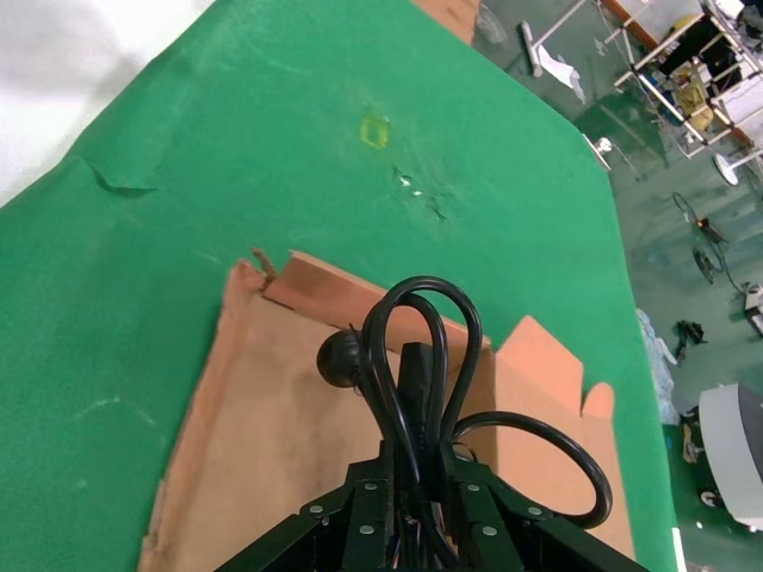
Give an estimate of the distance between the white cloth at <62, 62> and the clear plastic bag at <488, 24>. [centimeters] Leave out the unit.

299.2

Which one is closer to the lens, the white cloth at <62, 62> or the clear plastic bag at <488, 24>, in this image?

white cloth

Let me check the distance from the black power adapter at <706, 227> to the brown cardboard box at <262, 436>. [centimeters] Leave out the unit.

399.5

